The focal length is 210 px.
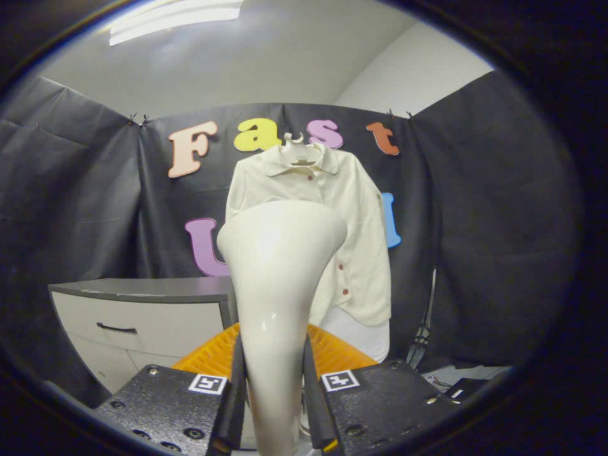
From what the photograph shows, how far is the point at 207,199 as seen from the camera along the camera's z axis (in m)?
0.774

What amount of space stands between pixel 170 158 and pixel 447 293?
62.44 inches

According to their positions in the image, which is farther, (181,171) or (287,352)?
(181,171)

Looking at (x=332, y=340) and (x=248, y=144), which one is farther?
(x=248, y=144)

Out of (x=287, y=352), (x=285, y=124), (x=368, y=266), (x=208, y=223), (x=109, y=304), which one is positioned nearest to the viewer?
(x=287, y=352)

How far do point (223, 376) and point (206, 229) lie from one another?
77.2 cm

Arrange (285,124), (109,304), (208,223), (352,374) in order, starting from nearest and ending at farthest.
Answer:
(352,374), (109,304), (208,223), (285,124)

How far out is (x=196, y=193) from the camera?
768 mm

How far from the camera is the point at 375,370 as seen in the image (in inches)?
2.50

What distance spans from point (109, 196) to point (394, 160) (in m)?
1.394

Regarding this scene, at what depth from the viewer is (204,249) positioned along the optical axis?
73.8 cm

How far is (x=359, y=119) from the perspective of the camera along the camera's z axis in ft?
3.350

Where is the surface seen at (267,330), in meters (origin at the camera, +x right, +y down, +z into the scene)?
(-0.018, 0.063, 0.097)

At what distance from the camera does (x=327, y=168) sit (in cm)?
56.2

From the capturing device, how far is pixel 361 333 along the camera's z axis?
445 millimetres

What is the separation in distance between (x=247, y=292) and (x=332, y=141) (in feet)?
3.259

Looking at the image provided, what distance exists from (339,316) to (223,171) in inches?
29.93

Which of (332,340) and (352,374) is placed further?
(332,340)

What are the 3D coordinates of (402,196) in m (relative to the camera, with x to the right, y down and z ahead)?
(0.506, -0.184, 0.968)

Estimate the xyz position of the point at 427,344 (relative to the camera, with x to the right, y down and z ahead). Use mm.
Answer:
(796, 784, 907)

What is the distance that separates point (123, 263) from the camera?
0.566m

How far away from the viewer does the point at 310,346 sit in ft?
0.321

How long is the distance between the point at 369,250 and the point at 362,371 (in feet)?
1.595
